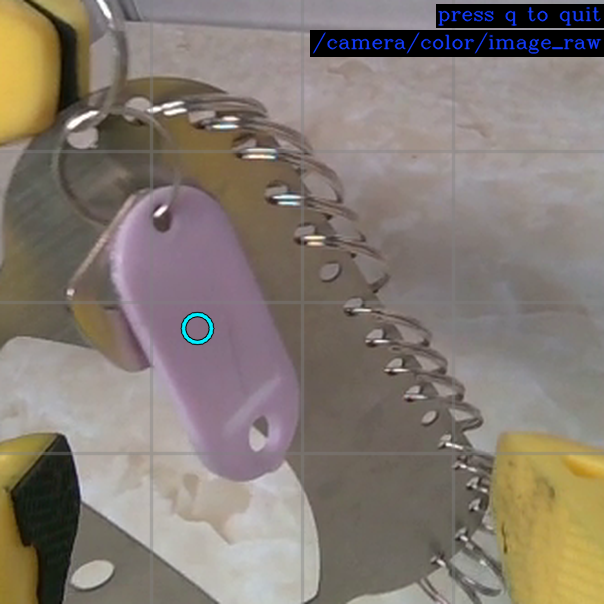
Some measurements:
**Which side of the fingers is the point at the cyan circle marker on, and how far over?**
That's 1.3 cm left.

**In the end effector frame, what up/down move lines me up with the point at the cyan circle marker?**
Shift 0.4 cm up to line up.

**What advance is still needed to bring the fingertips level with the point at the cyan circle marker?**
About 2.5 cm along the axis.

